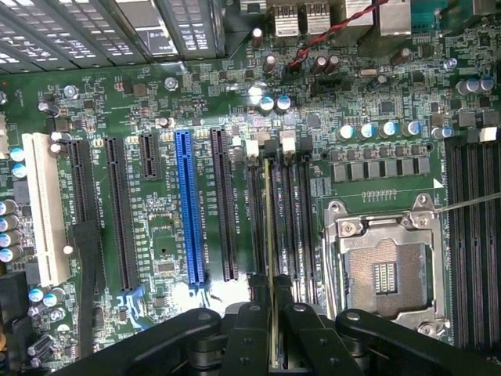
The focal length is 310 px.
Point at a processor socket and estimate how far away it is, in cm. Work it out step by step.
Location: (383, 273)
Edge pixels: (330, 271), (443, 264)
Apparent size = sqrt((443 - 330)^2 + (271 - 264)^2) = 113 px
Real size ≈ 7.3 cm
Distance = focal length * real size / apparent size = 310 * 7.3 / 113 = 20.0 cm
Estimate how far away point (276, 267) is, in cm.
18.9
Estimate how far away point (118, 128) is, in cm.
18.3
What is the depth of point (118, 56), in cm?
16.9
